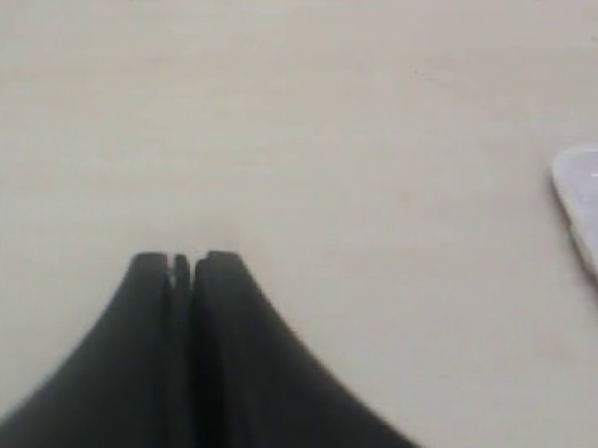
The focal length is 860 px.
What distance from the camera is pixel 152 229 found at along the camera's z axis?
43.4cm

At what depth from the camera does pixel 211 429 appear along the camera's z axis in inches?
3.49

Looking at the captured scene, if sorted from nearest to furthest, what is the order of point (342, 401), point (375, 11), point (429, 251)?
point (342, 401) → point (429, 251) → point (375, 11)

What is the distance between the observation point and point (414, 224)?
1.477ft

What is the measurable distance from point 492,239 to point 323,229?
83mm

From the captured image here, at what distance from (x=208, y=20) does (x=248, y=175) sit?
204 mm

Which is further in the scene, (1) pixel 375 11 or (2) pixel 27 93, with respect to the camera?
(1) pixel 375 11

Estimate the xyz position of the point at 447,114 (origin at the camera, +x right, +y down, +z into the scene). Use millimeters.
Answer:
(90, -68, 537)

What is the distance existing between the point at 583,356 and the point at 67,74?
35.6cm

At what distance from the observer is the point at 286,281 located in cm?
41.0

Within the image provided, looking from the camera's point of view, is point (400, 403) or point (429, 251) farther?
point (429, 251)

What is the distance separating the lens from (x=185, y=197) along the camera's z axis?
0.457 m

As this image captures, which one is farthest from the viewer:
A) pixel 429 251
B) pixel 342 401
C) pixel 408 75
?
pixel 408 75

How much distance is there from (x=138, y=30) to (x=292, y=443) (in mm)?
576

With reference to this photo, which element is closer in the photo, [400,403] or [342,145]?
[400,403]

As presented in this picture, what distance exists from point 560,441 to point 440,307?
0.077 metres

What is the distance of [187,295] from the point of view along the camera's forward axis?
10.4 centimetres

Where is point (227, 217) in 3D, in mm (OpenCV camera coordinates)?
(-37, -3, 445)

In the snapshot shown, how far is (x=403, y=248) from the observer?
17.12 inches

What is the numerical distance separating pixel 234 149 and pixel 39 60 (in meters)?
0.175

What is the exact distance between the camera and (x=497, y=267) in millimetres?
427

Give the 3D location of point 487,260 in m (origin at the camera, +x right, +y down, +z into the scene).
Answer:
(0.089, 0.017, 0.432)

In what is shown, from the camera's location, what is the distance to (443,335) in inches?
15.36
